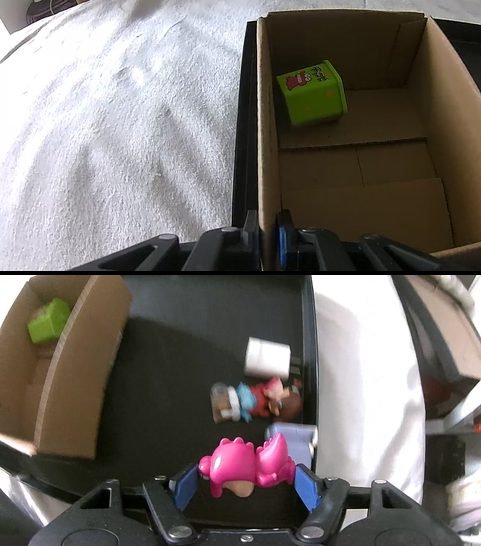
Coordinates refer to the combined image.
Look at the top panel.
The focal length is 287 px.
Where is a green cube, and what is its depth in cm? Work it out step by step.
Pixel: (313, 94)
Edge pixels: (285, 104), (343, 85)
Span in the image = √((343 - 285)² + (104 - 85)²) = 61 px
Actual span ≈ 4.7 cm
Depth = focal length × actual span / span in the image = 287 × 4.7 / 61 = 22.1 cm
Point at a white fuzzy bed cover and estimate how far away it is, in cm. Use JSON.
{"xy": [101, 84], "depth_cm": 36.2}
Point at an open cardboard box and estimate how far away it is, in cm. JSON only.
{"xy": [465, 122], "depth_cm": 16.5}
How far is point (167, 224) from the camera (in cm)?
22.3
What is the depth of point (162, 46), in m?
0.394
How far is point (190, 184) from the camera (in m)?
0.243
